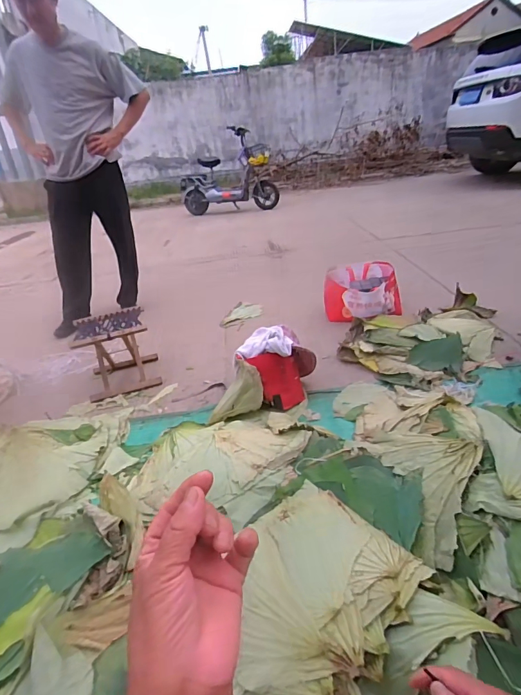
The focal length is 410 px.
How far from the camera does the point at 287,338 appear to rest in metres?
1.54

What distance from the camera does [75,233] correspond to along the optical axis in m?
2.26

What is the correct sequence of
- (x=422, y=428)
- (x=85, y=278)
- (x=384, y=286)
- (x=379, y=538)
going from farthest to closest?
(x=85, y=278), (x=384, y=286), (x=422, y=428), (x=379, y=538)

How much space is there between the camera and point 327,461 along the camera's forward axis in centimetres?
113.5

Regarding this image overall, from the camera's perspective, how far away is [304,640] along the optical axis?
702 millimetres

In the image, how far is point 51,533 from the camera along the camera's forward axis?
1.12 m

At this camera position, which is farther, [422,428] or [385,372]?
[385,372]

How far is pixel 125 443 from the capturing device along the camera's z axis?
1.43m

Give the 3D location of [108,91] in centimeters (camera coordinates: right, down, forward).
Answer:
(-73.8, -124.0, 197.0)

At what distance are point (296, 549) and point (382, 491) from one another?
0.32 meters

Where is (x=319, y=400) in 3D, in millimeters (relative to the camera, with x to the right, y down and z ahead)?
(233, 210, 1608)

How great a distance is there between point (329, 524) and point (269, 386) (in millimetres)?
685

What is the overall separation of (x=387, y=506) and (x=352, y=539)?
0.21m

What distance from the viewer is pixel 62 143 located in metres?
1.93

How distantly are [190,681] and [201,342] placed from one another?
6.335 ft

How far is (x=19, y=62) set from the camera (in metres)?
1.86

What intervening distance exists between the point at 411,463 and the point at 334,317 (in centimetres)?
113.9

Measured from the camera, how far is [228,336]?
216.2cm

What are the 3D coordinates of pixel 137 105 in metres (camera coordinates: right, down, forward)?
(-0.606, -1.189, 2.000)

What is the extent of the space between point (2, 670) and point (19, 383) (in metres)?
1.32

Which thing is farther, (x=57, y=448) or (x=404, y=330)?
(x=404, y=330)

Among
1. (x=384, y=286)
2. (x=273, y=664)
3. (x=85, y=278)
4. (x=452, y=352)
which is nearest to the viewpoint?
(x=273, y=664)

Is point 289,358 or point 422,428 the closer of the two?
point 422,428
